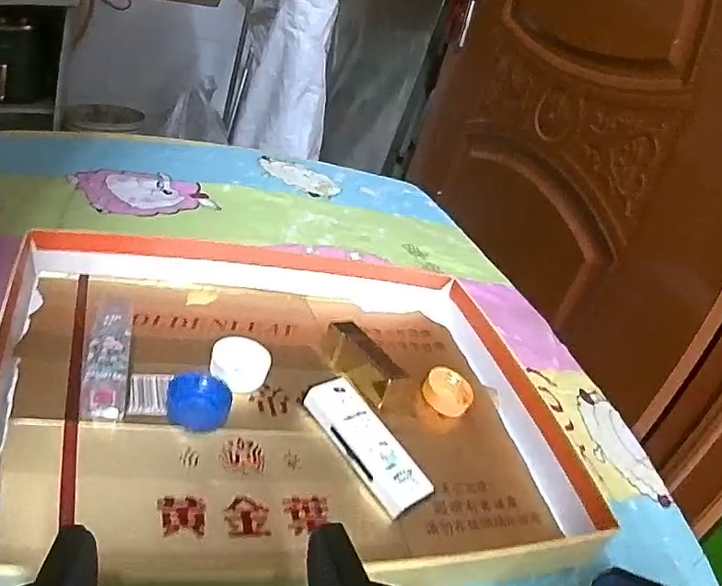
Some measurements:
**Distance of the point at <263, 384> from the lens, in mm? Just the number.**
287

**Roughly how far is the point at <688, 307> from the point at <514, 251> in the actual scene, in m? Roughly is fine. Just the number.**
0.37

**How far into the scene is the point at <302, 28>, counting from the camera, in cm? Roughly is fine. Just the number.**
140

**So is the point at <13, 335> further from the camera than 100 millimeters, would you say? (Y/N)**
Y

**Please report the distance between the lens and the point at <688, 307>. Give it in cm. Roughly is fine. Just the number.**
62

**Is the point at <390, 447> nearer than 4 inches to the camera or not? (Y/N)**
N

